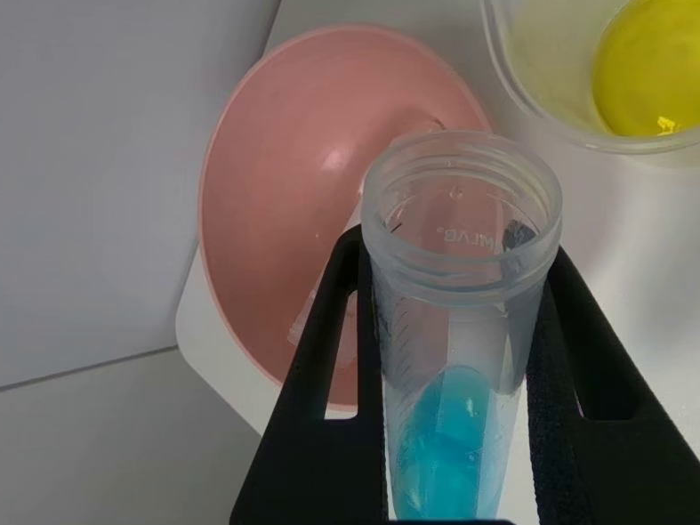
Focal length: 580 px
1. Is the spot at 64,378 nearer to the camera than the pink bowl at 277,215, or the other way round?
The closer one is the pink bowl at 277,215.
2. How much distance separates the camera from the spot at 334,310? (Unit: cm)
Around 10.4 cm.
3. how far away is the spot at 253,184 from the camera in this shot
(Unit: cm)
Its depth is about 28.0 cm.
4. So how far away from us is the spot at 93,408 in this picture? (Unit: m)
About 0.392 m.
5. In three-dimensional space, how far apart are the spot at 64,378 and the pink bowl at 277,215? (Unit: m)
Roughly 0.178 m in a straight line.
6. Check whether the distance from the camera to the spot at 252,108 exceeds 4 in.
Yes.
